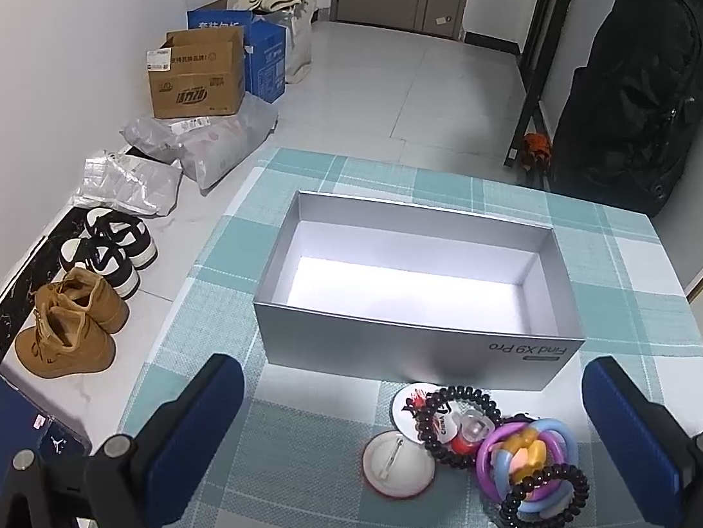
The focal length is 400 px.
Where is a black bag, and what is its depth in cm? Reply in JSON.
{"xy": [628, 126], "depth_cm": 48.1}
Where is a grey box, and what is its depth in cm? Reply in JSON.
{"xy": [366, 289], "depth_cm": 28.2}
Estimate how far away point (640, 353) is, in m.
0.28
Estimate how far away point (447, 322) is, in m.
0.27
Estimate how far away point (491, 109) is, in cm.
155.5
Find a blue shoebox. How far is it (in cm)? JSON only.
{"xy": [263, 39], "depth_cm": 109.5}
